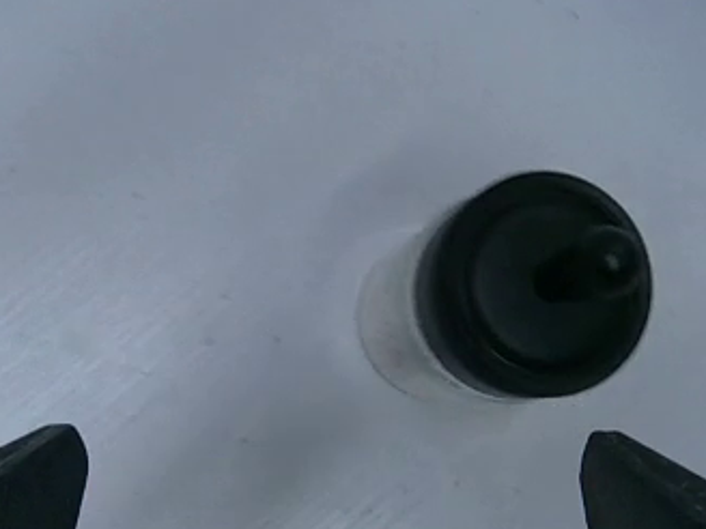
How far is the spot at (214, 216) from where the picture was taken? approx. 12.5 in
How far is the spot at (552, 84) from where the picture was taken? approx. 13.8 in
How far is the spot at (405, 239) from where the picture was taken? approx. 12.9 in
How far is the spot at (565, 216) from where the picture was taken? approx. 8.6 in
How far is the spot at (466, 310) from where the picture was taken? approx. 8.4 in
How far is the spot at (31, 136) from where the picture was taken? approx. 12.2 in
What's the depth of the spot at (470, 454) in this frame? approx. 12.5 in
